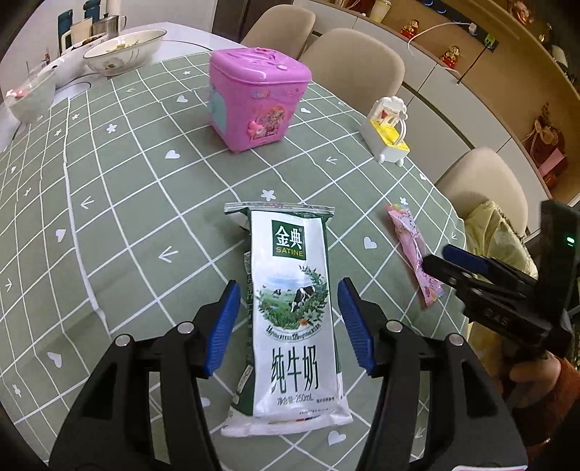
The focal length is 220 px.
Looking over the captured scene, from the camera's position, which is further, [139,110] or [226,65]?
[139,110]

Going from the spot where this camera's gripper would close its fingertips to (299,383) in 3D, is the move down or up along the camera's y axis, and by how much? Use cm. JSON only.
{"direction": "down", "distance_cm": 5.5}

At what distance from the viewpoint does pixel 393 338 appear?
69 millimetres

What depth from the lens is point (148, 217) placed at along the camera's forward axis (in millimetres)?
157

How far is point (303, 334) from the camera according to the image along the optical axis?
0.407ft

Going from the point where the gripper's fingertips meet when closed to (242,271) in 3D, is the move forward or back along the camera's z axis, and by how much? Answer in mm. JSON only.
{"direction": "forward", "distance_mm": 31}

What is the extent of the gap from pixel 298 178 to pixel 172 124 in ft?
0.525

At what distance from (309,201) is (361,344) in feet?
0.497

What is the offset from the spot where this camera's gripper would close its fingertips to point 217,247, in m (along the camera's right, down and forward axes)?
(-0.053, -0.022, 0.033)

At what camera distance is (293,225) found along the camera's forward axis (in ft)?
0.513

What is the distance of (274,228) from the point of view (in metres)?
0.149

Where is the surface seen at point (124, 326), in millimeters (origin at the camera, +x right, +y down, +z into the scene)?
(-115, 67, 114)

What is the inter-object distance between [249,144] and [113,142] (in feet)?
0.529

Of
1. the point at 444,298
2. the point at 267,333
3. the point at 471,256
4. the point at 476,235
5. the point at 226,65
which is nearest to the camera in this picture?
the point at 267,333

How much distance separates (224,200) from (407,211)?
7.79 inches

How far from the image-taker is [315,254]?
15.3 cm

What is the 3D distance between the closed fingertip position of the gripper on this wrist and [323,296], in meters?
0.026

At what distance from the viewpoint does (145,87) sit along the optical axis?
236mm

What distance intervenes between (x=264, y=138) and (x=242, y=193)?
2.70 inches

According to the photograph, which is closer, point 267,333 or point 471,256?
point 267,333

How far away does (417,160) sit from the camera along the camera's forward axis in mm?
871

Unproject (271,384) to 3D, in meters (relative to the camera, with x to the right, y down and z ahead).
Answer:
(-0.009, 0.087, 0.103)

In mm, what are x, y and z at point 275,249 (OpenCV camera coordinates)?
(-8, 12, 142)

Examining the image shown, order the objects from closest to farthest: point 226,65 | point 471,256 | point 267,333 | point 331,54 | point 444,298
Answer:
point 267,333 → point 226,65 → point 471,256 → point 444,298 → point 331,54

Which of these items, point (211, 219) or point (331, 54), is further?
point (331, 54)

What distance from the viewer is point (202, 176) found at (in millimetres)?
190

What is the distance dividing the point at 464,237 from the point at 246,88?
35.8 centimetres
